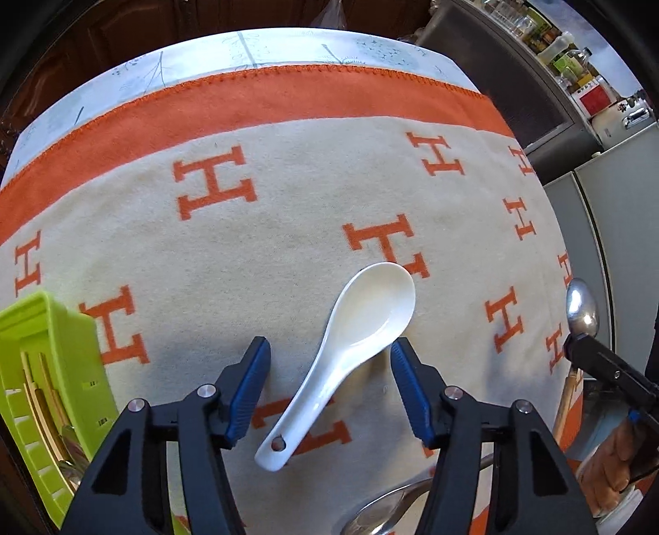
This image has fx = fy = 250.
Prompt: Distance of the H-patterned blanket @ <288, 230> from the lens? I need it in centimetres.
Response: The H-patterned blanket @ <288, 230> sits about 13.8 cm away.

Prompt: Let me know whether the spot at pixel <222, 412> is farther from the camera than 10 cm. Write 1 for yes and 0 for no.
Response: 0

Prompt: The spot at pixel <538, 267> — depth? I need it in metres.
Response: Around 0.195 m.

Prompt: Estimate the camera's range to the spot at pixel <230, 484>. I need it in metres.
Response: 0.103 m from the camera.

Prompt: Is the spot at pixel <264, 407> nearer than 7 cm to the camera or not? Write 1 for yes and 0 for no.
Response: 0

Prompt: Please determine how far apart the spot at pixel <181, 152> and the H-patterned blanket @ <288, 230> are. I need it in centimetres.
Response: Roughly 9.2 cm.

